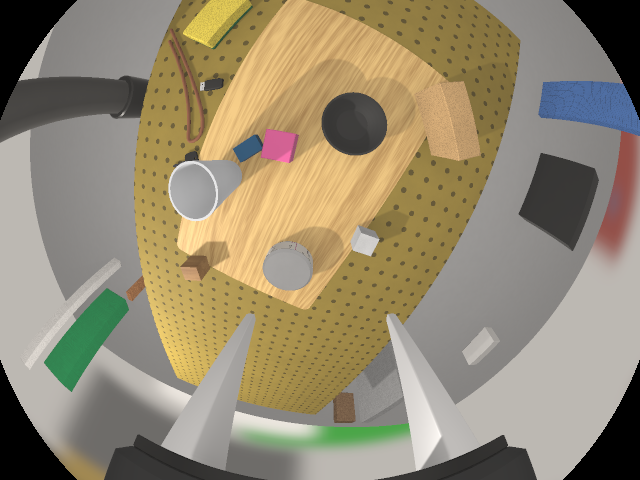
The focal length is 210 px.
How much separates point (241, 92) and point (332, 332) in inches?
20.02

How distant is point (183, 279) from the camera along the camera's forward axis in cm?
40.5

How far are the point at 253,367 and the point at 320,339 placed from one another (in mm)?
267

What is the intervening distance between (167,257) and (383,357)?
1.213m

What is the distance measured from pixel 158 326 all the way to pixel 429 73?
90.6 centimetres

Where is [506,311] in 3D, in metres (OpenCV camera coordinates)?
(2.170, 0.832, 1.699)

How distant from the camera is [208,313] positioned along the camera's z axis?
0.448 metres

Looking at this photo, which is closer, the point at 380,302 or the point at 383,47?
the point at 383,47

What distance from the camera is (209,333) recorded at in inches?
19.09

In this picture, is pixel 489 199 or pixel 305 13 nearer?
pixel 305 13

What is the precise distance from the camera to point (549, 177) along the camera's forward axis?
0.877m

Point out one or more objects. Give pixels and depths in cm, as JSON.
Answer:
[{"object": "block", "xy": [248, 148], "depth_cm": 27.6}, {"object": "cup", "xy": [200, 187], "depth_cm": 27.2}, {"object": "cube", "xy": [279, 145], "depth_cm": 25.4}, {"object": "box", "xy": [448, 121], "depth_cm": 20.2}, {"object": "bowl", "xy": [354, 123], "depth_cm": 27.2}, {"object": "key", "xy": [189, 157], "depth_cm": 28.9}]

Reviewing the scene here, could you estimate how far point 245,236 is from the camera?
0.356 meters

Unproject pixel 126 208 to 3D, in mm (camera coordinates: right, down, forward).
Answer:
(-1563, -254, 1200)

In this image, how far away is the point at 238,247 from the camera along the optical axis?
36.6 cm

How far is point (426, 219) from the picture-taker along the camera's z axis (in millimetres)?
340

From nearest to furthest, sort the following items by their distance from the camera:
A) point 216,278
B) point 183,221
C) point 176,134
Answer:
1. point 176,134
2. point 183,221
3. point 216,278

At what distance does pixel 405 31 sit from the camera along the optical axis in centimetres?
19.8
